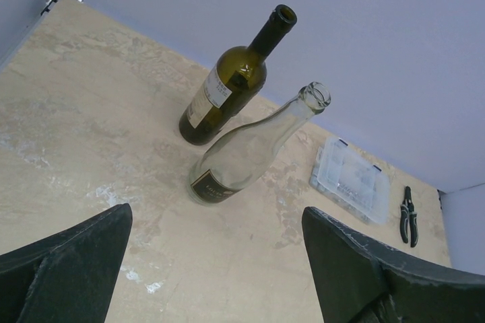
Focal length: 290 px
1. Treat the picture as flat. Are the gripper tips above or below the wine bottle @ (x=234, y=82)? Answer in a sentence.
The gripper tips appear below the wine bottle @ (x=234, y=82) in the picture.
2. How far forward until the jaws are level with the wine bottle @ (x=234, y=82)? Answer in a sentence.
Along the tool axis, the wine bottle @ (x=234, y=82) sits beyond the tool tip by 27.0 cm.
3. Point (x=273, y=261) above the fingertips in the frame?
No.
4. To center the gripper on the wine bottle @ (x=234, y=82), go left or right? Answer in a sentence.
To center on the wine bottle @ (x=234, y=82), the arm must translate right.
